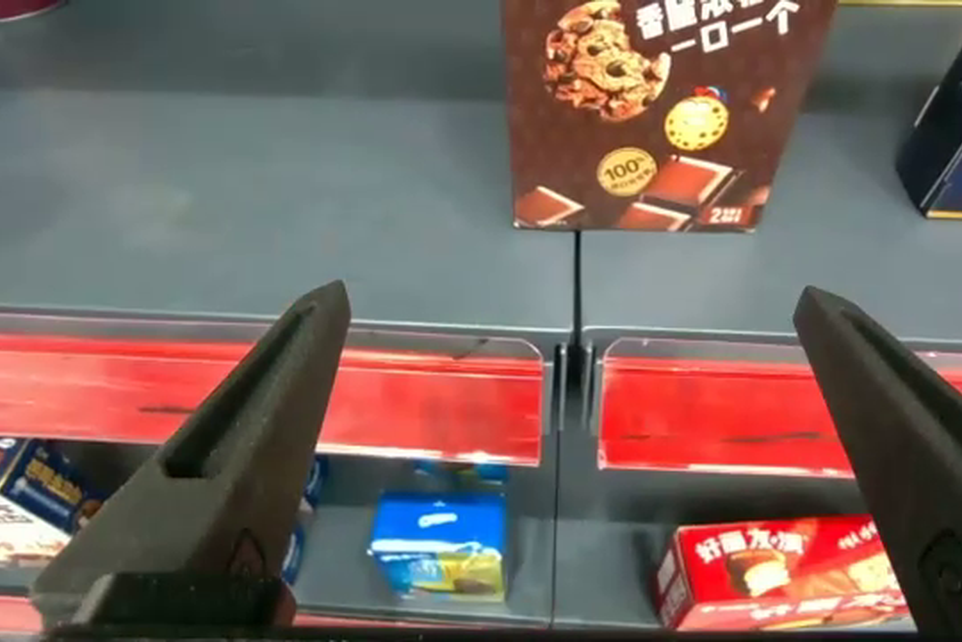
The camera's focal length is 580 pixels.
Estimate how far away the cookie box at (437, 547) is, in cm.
42.9
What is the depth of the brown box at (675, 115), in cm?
18.5
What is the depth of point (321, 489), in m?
0.574
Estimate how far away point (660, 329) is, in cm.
19.5
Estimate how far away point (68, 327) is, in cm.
19.8
